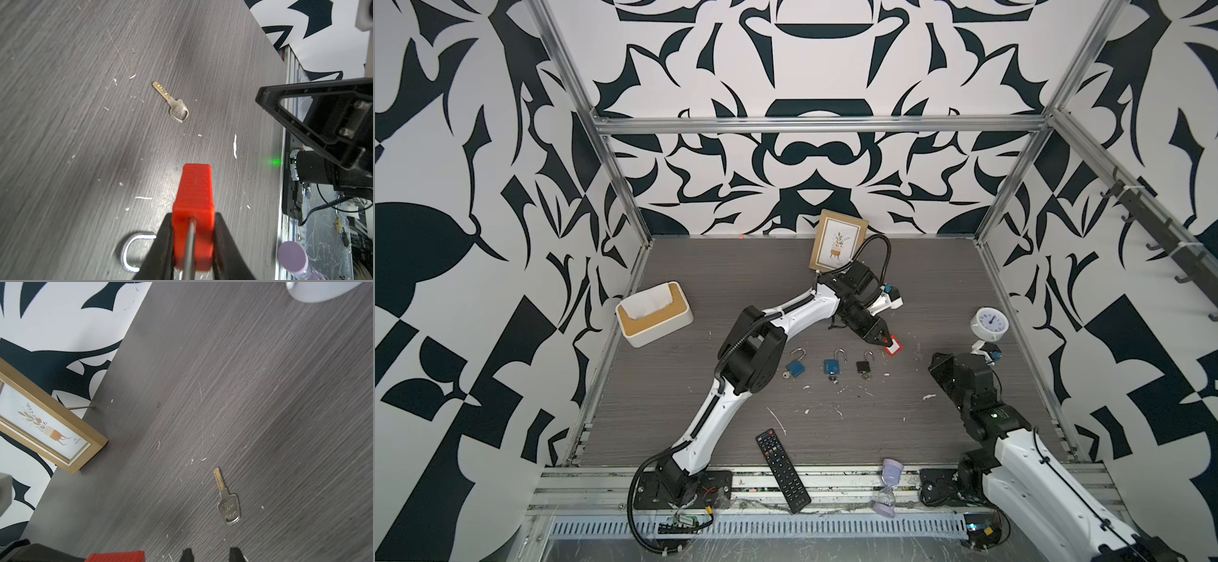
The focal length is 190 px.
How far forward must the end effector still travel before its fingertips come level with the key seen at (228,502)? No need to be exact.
approximately 8cm
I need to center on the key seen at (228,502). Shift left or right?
right
